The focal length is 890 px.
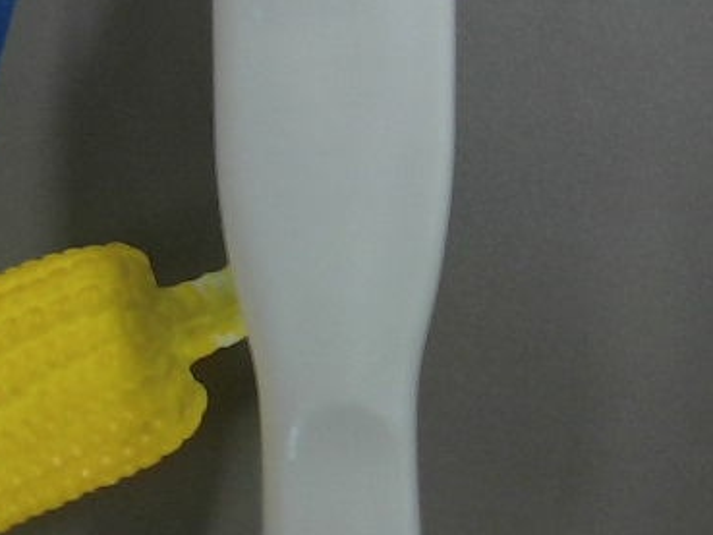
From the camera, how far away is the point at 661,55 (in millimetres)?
237

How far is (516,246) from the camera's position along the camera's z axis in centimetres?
23.1

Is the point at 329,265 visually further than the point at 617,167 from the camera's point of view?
No

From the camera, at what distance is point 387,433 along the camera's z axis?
12.9 cm

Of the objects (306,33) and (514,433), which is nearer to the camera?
(306,33)

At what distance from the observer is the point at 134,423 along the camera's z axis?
0.176 metres

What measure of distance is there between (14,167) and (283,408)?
0.127m

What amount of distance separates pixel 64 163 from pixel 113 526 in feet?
0.296

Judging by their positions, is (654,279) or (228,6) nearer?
(228,6)

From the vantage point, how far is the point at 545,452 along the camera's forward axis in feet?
0.750

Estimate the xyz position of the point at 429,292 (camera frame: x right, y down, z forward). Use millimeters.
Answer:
(11, 4, 134)

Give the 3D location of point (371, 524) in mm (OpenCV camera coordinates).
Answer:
(2, 35, 127)

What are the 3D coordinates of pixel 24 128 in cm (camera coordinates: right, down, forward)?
(-8.5, -3.5, 21.9)

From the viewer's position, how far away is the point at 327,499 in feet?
0.415

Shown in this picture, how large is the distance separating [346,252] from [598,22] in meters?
0.142

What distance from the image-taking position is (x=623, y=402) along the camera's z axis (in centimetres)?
23.1

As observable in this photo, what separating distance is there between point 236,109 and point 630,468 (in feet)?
0.494

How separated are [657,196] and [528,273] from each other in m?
0.039

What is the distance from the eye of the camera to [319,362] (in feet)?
0.413

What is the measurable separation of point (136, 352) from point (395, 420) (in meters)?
0.067

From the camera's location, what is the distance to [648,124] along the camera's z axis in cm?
23.6
